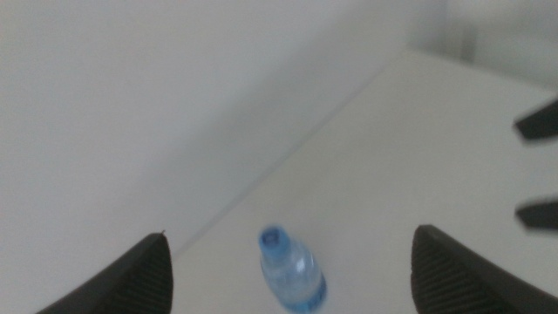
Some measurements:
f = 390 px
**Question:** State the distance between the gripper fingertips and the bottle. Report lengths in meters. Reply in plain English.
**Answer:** Looks like 0.329 meters.

